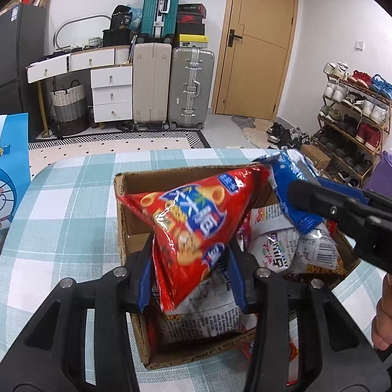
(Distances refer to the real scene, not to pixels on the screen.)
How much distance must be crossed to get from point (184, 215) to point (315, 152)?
66.89 inches

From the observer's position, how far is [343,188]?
0.123 metres

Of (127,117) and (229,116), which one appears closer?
(127,117)

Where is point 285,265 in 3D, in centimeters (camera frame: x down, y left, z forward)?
(5.5, -6.9, 12.6)

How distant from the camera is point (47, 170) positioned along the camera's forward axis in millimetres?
318

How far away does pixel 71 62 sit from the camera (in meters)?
0.958

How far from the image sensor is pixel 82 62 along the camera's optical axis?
1005 mm

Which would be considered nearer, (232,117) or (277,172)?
(277,172)

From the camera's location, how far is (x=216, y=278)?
0.115m

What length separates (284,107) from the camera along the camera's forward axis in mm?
2333

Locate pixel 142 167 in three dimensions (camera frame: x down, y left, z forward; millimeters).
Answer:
(-57, 107, 358)

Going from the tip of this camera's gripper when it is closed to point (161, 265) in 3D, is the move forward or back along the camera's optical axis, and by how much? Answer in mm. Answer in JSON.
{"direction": "back", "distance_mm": 41}

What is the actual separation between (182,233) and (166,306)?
0.128 ft

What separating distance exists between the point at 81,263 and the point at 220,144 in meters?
1.487

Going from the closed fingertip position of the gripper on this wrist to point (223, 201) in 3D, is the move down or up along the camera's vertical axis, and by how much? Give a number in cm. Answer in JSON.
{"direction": "up", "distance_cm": 2.7}

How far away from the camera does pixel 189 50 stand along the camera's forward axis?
1.187 m

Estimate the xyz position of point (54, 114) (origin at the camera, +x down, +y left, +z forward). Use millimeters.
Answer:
(-809, 1421, 1326)

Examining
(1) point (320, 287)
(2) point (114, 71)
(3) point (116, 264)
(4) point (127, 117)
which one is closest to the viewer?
(1) point (320, 287)

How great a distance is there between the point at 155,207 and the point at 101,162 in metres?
0.328

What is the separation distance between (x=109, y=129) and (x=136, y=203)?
68.53 inches

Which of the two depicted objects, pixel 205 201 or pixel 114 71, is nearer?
pixel 205 201

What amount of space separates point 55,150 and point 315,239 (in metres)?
1.704

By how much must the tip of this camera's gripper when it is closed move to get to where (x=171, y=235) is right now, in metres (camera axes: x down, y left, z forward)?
(-0.010, 0.009, -0.043)

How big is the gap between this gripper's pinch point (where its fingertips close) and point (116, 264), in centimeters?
13.6

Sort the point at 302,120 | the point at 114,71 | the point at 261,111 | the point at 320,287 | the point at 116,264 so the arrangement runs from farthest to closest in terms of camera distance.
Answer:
the point at 261,111 → the point at 302,120 → the point at 114,71 → the point at 116,264 → the point at 320,287

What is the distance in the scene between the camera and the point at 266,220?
0.148m

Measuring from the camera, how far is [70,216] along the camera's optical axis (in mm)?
247
